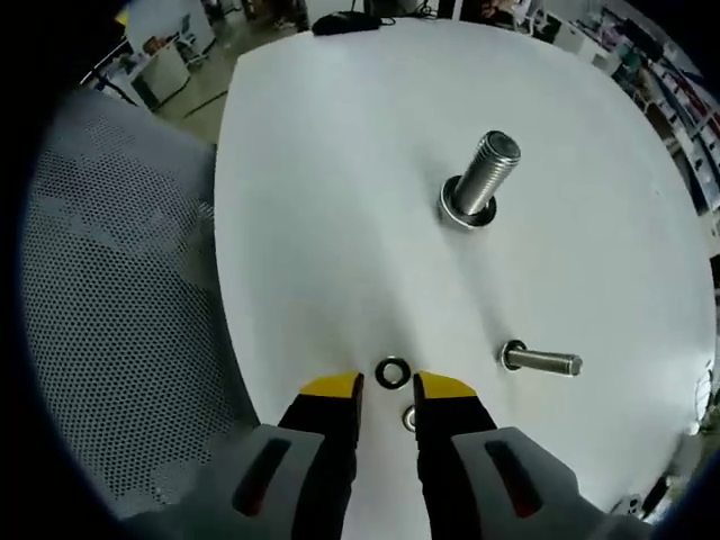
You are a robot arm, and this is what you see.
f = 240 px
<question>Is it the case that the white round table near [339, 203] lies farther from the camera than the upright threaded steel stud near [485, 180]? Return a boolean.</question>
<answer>true</answer>
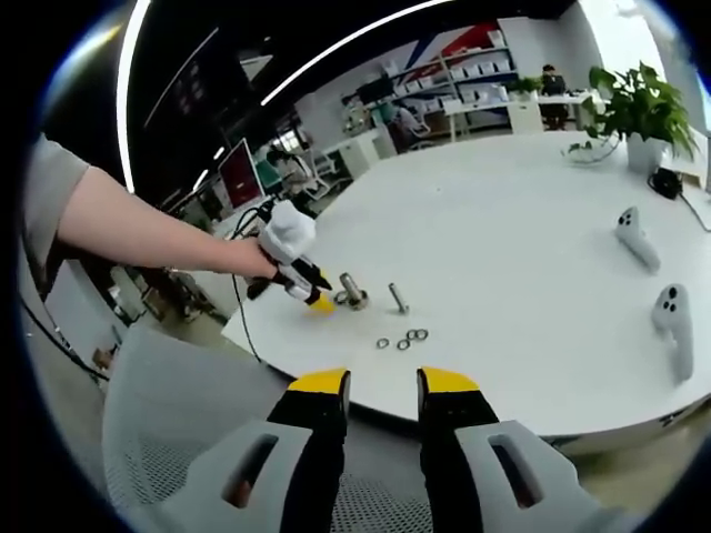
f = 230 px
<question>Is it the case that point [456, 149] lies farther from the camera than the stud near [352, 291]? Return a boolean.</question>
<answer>true</answer>
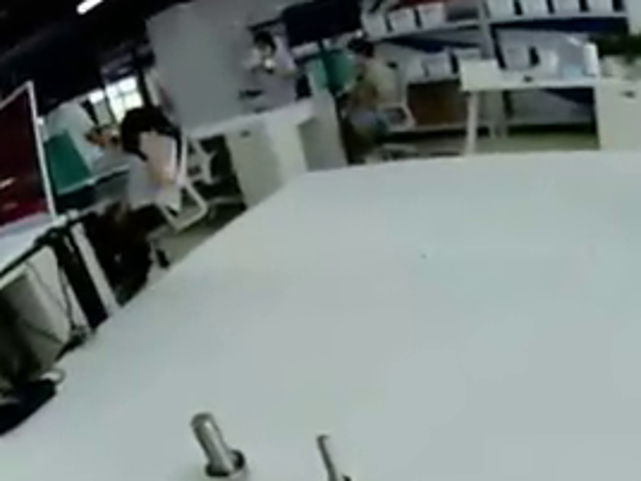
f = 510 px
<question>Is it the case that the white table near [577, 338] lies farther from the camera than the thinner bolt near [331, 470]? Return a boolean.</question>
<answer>true</answer>
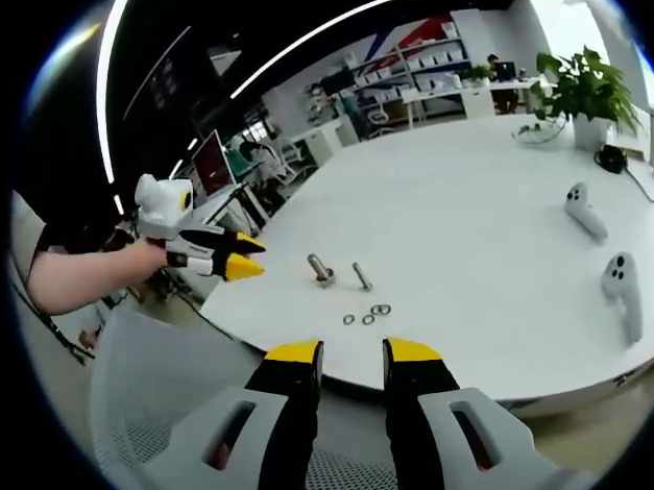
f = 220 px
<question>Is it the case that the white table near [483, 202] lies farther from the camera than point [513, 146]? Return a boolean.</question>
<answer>false</answer>
